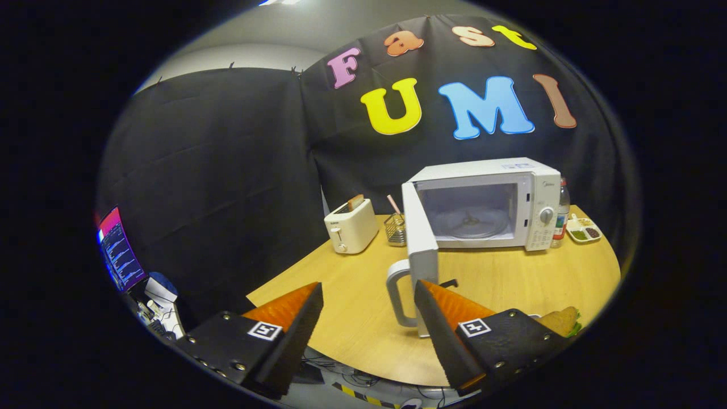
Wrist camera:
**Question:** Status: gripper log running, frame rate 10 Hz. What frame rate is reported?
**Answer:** 10 Hz

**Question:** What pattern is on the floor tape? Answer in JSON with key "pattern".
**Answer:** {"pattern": "yellow and black stripes"}

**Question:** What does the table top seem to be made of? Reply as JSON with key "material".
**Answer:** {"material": "wood"}

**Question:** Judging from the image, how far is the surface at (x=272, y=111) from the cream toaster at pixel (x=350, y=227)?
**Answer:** 90.1 cm.

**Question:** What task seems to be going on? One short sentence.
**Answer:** The gripper seems to be opening or closing the microwave door.

